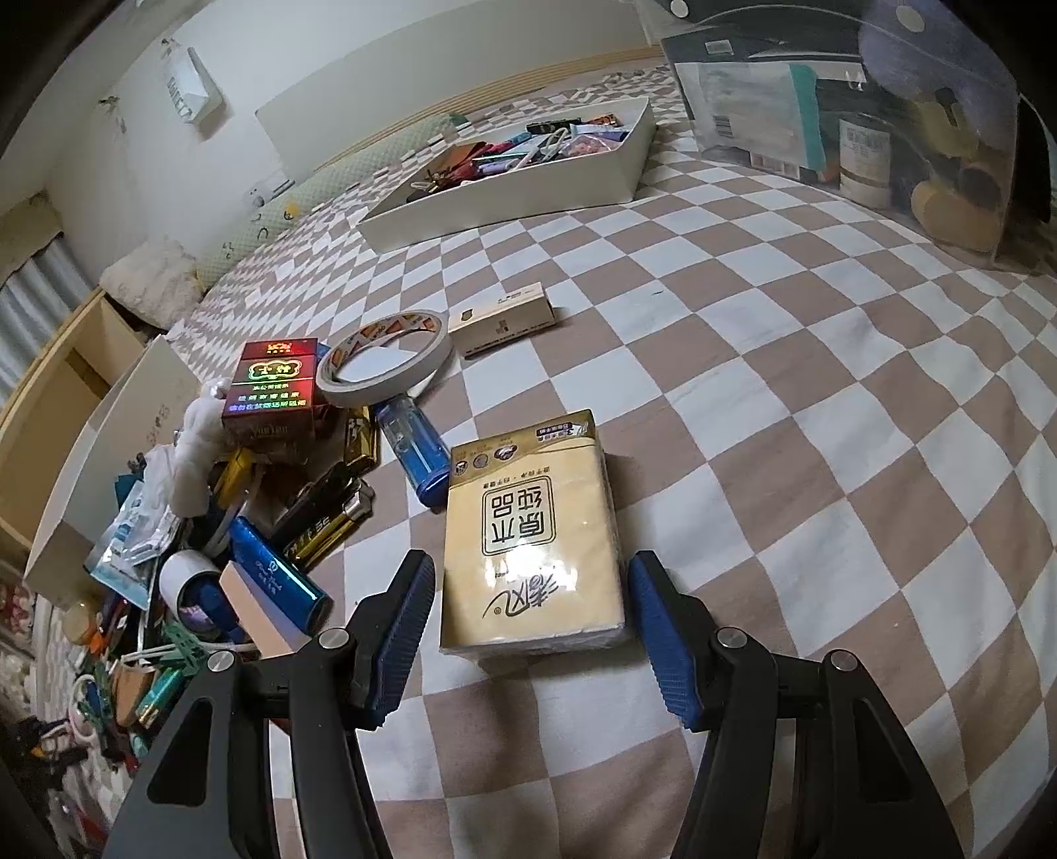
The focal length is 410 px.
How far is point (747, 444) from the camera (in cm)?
13.2
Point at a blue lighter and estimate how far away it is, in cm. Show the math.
Position in the image: (413, 450)
Opposite edges: (400, 463), (442, 440)
Size in the image = sqrt((442 - 400)^2 + (463 - 440)^2) = 48 px
Actual size: about 2.3 cm
Distance = focal length * actual size / size in the image = 410 * 2.3 / 48 = 19.6 cm
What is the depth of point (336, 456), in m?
0.22
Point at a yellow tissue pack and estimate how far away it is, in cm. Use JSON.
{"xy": [529, 529], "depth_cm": 11.3}
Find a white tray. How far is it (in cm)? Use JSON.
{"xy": [516, 192], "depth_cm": 30.6}
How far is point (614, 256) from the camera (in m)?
0.23
